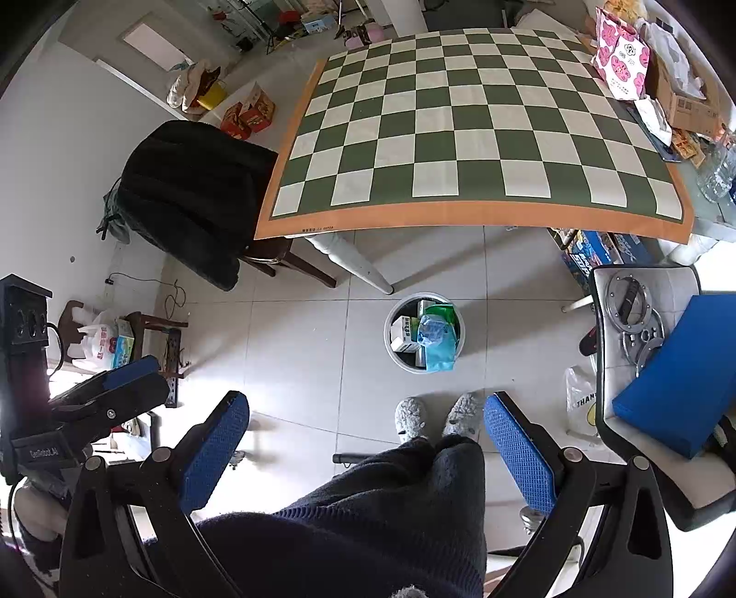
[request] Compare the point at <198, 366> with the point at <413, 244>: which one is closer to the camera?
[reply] The point at <413, 244>.
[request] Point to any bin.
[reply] <424, 331>
